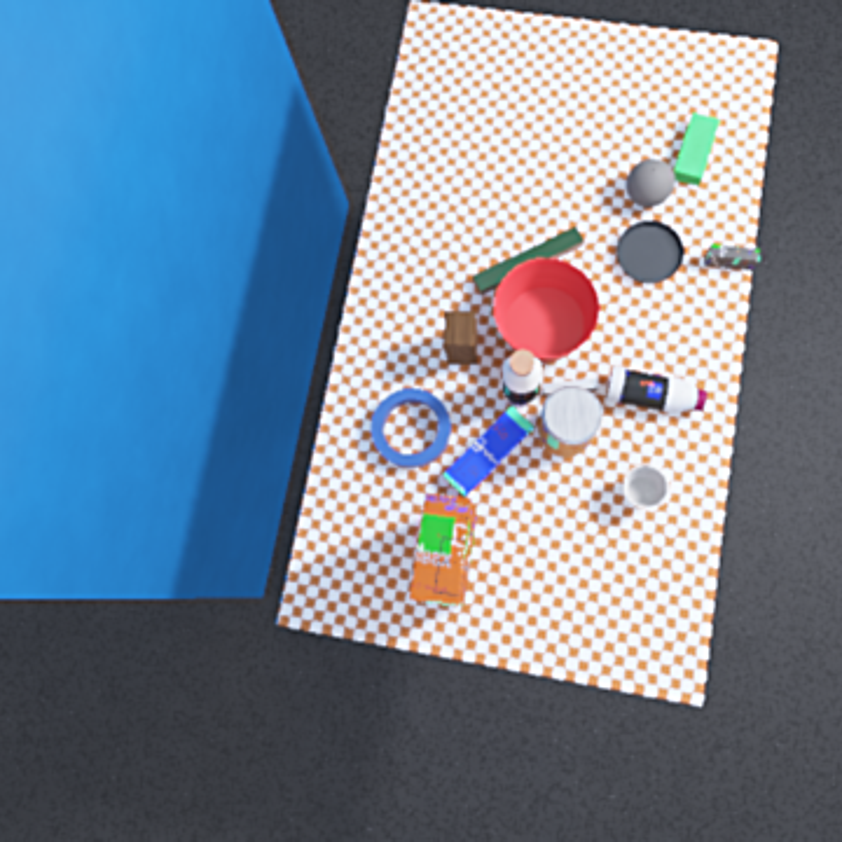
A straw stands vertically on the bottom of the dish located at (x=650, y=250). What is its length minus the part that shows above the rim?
1.1 cm.
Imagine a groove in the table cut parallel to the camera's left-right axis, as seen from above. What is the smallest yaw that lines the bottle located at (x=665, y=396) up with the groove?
13°.
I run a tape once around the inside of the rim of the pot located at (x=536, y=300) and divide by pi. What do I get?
13.5 cm.
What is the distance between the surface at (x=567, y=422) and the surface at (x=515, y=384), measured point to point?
7.9 cm.
